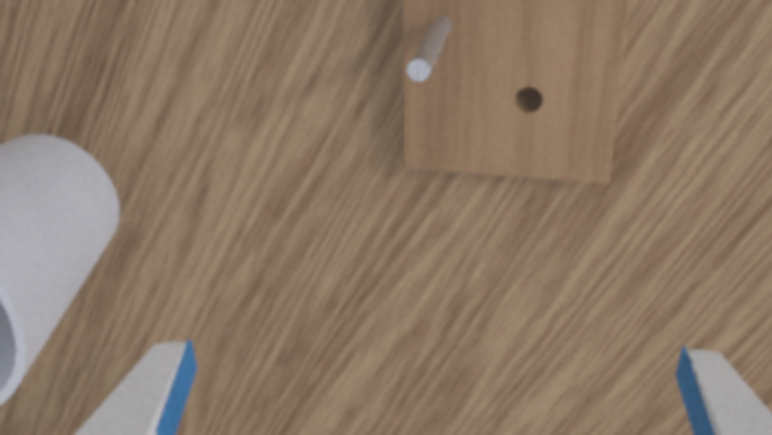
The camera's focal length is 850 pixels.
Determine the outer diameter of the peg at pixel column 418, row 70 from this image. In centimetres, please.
0.6 cm
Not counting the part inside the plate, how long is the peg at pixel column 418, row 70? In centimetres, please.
4.2 cm
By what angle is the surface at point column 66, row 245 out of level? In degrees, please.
82°
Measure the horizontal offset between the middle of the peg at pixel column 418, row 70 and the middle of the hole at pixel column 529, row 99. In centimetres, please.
3.5 cm
